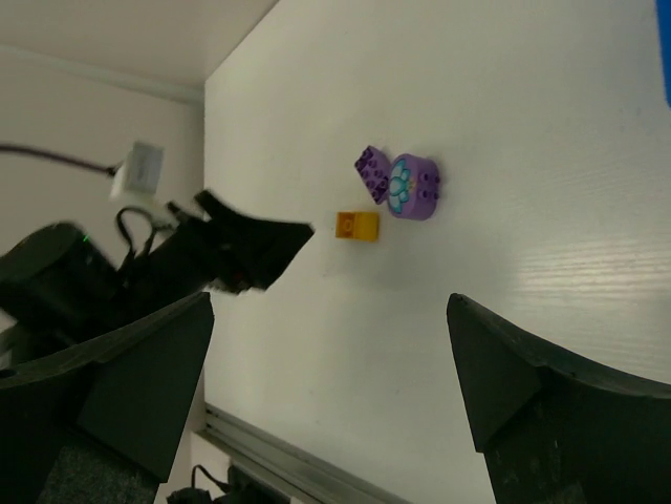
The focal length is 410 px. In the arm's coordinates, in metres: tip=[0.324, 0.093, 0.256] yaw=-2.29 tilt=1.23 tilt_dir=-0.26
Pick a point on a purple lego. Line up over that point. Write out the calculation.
Purple lego: pixel (373, 167)
Where the gripper would land: (594, 303)
Offset right in the image ~ -0.199 m
Offset up in the image ~ 0.147 m
Image right, in the arm's axes = (cos(yaw), sin(yaw)) = (cos(-2.29), sin(-2.29)) = (-0.659, -0.752)
Image up, in the arm's axes = (-sin(yaw), cos(yaw)) = (0.752, -0.659)
Move = offset right * image right + offset up * image up = -0.199 * (-0.659, -0.752) + 0.147 * (0.752, -0.659) = (0.242, 0.053) m
New position = tip + move = (0.324, 0.093) + (0.242, 0.053) = (0.566, 0.146) m
Length of the move = sqrt(0.242**2 + 0.053**2) = 0.248 m
Already lined up (within 0.02 m)? 0.248 >= 0.02, so no
